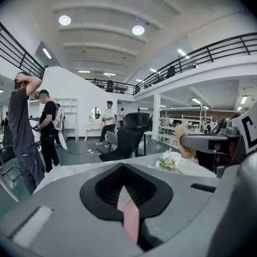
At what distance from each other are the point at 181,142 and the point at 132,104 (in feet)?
18.447

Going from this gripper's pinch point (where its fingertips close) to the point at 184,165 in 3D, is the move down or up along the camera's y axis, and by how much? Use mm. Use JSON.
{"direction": "down", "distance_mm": 265}

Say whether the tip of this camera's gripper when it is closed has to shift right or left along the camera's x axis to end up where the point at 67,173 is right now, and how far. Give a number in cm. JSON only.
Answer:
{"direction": "left", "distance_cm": 41.3}

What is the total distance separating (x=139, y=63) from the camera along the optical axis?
4089 millimetres

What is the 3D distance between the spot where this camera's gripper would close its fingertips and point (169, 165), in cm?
55.8

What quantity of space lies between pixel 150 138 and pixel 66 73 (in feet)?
16.680

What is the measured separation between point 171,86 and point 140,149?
280.9cm

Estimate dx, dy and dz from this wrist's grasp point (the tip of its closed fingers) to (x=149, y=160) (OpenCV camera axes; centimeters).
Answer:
(19.6, 24.3, 54.7)

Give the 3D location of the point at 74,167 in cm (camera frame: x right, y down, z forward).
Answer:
(-40.7, 29.9, 45.7)

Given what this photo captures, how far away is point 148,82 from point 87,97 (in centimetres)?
370.0

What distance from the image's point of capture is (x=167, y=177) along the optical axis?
64 millimetres

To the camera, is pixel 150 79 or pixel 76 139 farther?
pixel 150 79

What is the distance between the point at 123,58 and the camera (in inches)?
164.92

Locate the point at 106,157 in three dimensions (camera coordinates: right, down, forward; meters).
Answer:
(-0.295, 0.398, 0.975)

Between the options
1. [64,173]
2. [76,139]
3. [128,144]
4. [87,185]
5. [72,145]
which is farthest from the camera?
[76,139]

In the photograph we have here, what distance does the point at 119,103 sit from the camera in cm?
502.6

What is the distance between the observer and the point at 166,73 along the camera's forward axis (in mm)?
2953

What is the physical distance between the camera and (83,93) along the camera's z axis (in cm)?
280.1

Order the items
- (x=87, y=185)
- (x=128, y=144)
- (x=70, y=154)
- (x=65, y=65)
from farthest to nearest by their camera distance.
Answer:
(x=65, y=65) → (x=70, y=154) → (x=128, y=144) → (x=87, y=185)

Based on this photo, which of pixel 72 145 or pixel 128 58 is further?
pixel 128 58

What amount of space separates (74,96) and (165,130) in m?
4.487

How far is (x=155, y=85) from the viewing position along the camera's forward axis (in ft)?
10.854

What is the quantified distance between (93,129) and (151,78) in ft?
13.433

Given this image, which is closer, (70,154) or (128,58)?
(70,154)

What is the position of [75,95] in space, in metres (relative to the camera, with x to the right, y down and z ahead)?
(-2.251, -1.416, 2.611)

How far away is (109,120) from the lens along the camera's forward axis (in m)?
2.485

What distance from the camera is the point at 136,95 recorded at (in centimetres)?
485.7
